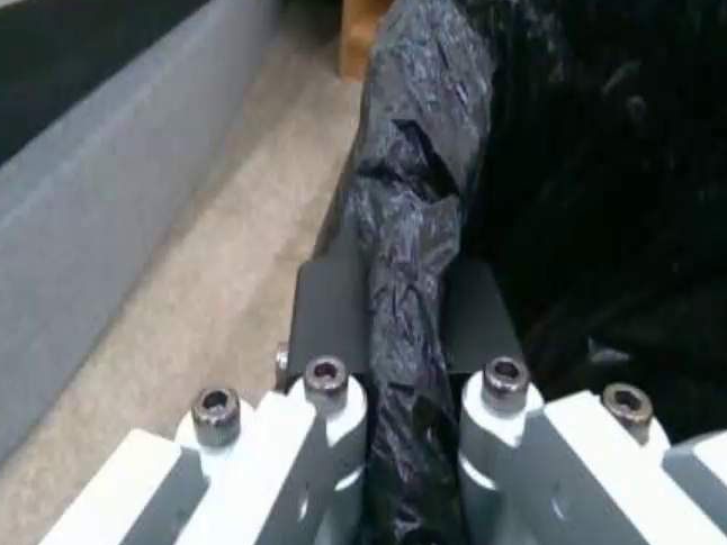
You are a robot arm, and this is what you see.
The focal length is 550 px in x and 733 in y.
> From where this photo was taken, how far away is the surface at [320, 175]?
Roughly 0.85 metres
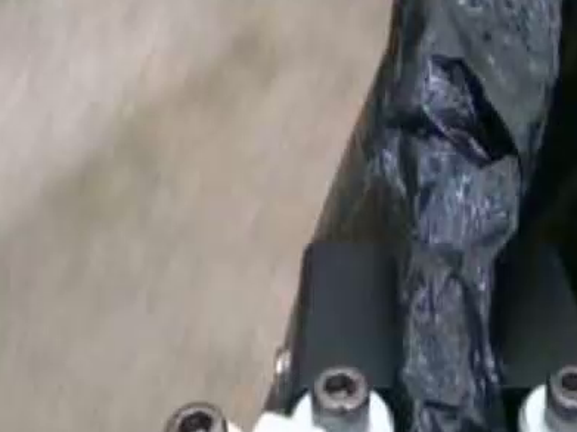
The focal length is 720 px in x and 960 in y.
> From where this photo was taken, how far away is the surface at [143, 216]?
Roughly 0.53 metres
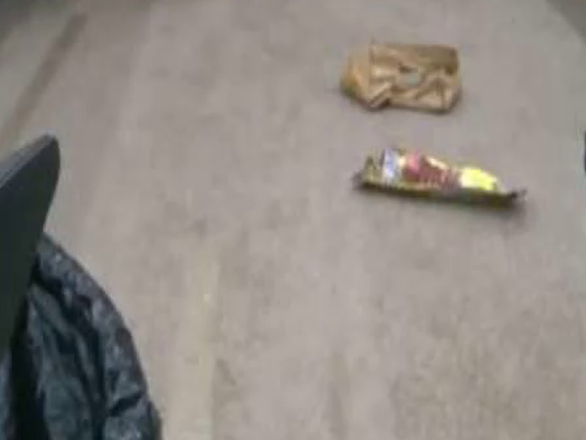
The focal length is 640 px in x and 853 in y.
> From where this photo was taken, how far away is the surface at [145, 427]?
Roughly 0.20 metres
